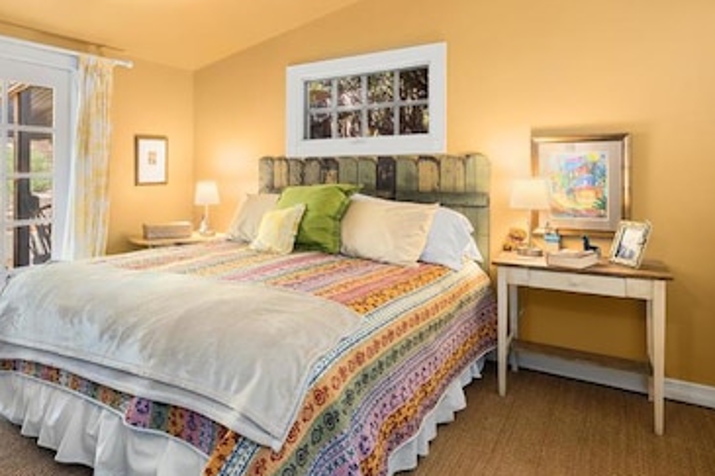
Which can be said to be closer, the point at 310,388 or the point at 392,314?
the point at 310,388

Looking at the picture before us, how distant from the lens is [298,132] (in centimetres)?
421

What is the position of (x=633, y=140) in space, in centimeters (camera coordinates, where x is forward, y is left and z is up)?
(327, -147, 56)

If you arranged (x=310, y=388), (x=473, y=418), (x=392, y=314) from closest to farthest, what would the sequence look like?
(x=310, y=388), (x=392, y=314), (x=473, y=418)

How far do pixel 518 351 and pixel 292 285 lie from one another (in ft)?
5.45

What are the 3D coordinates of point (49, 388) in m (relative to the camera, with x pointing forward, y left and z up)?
(2.22, 1.31, -0.65)

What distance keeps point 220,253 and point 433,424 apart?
1445 millimetres

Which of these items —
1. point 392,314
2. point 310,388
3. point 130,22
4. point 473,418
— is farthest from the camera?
point 130,22

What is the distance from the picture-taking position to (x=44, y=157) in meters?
3.47

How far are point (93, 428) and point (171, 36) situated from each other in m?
2.87

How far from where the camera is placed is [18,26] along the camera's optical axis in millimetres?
3143

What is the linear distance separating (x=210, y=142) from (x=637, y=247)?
10.5 ft

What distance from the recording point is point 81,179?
3568 mm

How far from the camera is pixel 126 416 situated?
190 cm

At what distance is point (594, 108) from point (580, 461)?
1863 millimetres

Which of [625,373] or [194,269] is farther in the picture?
[625,373]

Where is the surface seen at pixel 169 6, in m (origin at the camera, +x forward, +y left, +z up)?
(3.39, 1.26, 1.55)

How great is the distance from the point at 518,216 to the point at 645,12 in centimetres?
130

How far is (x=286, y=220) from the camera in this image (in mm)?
3394

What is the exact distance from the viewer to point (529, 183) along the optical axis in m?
3.23

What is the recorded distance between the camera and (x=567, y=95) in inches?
133

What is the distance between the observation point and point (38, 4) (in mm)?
2951

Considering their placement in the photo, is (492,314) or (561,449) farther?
(492,314)
